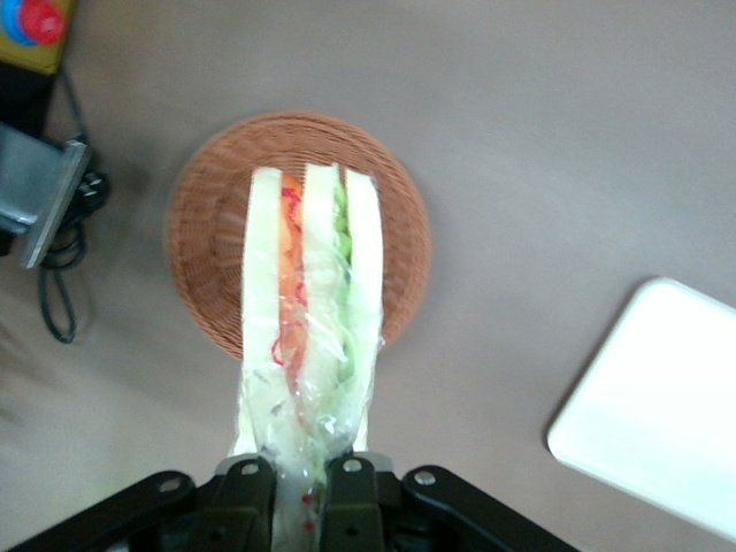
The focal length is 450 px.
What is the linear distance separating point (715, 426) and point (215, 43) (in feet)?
2.524

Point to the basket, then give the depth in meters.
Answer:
(207, 230), 0.526 meters

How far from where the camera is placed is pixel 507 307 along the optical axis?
552mm

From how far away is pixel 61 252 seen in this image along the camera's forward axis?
0.549 metres

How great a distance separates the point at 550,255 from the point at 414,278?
17.4cm

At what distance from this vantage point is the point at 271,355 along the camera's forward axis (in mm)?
137

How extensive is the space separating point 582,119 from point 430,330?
30.1 centimetres

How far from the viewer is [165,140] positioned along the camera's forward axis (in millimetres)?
529

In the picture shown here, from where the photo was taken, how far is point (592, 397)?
56.8cm

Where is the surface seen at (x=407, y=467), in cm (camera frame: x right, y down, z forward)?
(5.0, 25.4, 61.0)

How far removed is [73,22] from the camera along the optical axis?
50.5cm

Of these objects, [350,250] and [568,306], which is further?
[568,306]

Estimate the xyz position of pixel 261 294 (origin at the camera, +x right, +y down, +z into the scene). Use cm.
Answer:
(-3.5, 0.4, 14.3)

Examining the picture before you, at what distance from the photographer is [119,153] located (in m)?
0.535

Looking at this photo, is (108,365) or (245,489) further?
(108,365)

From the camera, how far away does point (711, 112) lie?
490 mm

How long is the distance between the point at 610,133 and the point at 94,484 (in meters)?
0.827

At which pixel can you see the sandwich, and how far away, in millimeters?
(308, 288), 143 millimeters

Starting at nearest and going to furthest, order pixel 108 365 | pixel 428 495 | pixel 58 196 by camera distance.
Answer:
pixel 428 495
pixel 58 196
pixel 108 365
